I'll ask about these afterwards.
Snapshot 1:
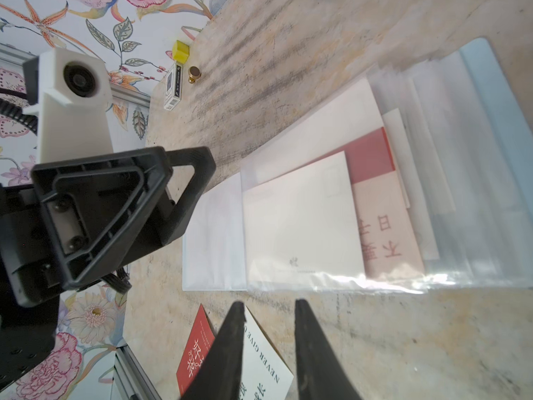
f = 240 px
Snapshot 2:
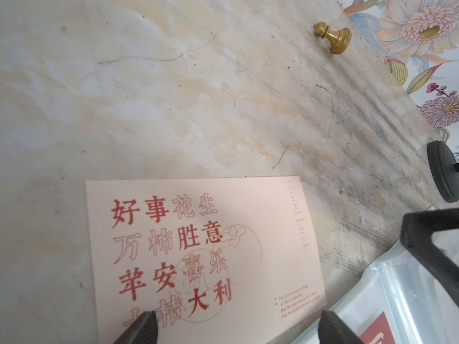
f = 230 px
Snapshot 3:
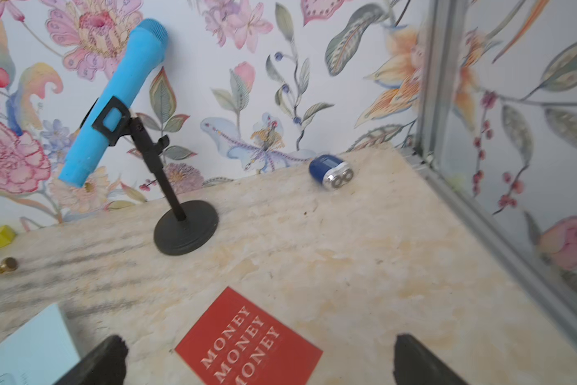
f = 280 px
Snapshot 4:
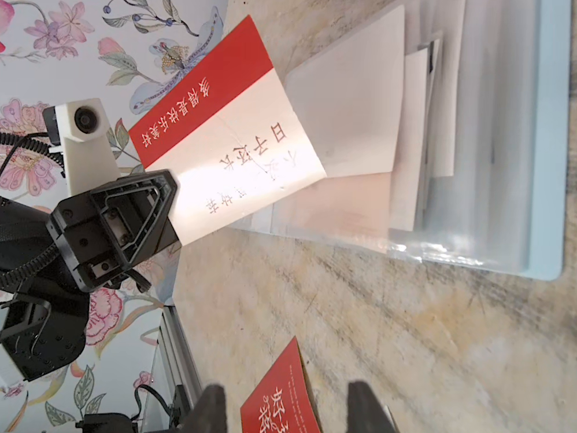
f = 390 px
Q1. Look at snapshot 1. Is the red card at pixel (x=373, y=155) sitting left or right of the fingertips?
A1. Right.

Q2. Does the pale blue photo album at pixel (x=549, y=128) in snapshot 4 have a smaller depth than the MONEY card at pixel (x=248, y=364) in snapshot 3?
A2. Yes.

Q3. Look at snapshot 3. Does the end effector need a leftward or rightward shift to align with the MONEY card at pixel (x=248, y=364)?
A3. Left.

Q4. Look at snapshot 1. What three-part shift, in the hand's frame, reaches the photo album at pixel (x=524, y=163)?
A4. Right: 14.9 centimeters / up: 3.6 centimeters / forward: 6.7 centimeters.

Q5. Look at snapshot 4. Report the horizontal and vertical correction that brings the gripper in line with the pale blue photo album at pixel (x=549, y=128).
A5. Right: 12.1 centimeters / up: 3.2 centimeters.

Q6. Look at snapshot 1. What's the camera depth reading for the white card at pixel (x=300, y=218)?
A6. 21.3 centimeters.

